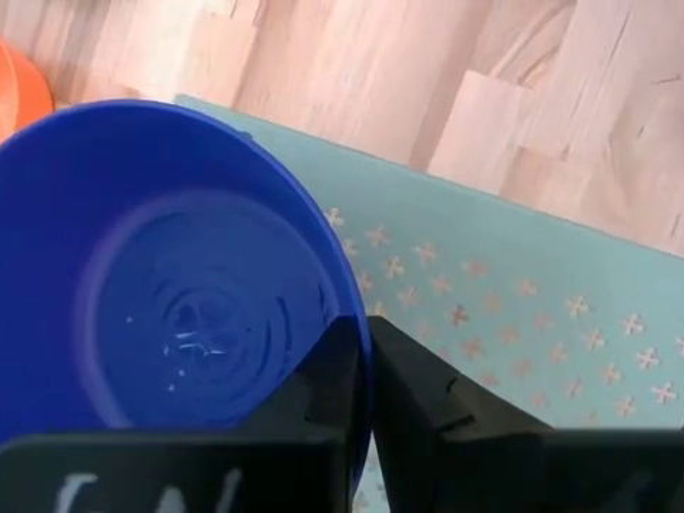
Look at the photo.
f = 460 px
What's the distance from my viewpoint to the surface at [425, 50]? 29.3 cm
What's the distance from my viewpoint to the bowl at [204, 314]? 13.7 cm
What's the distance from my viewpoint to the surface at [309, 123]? 30.6 cm
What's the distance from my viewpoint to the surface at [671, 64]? 27.6 cm
